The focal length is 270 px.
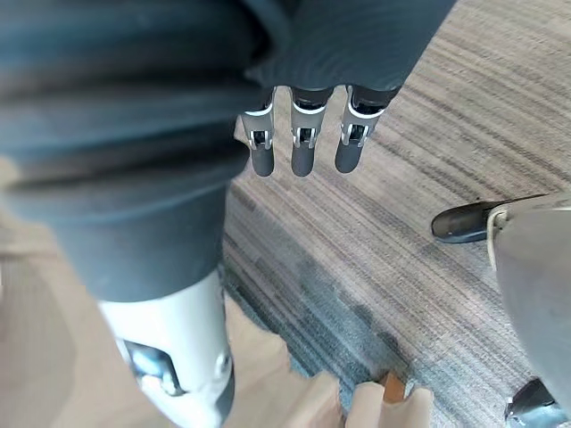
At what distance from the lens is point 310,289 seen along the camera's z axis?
0.647 m

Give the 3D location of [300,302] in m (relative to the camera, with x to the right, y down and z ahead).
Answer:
(0.053, 0.191, 0.656)

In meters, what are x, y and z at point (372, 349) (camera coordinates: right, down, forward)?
(0.203, 0.271, 0.582)

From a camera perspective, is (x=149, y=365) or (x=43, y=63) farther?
(x=149, y=365)

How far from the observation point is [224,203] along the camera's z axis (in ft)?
0.225

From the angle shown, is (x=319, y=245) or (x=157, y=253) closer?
(x=157, y=253)

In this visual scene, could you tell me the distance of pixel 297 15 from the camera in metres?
0.054

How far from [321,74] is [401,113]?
0.612 metres

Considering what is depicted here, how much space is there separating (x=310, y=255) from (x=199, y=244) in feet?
1.972

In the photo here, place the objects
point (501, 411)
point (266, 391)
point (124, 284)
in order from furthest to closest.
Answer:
point (501, 411) → point (266, 391) → point (124, 284)

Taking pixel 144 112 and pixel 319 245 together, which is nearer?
pixel 144 112

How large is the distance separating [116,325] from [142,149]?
0.147 feet

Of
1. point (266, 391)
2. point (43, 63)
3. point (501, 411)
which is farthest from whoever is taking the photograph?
point (501, 411)

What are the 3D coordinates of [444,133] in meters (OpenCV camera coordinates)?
(0.342, -0.188, 0.553)

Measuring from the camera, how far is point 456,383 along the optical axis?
519mm

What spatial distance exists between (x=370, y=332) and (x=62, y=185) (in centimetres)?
63.6

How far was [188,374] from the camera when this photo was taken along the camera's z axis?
0.230 ft

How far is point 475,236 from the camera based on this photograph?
500mm

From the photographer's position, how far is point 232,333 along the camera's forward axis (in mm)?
400

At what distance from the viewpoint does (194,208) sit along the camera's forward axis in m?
0.060

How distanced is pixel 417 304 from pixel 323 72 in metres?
0.589

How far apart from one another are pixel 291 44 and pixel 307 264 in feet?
2.013

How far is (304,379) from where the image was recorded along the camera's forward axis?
0.378m
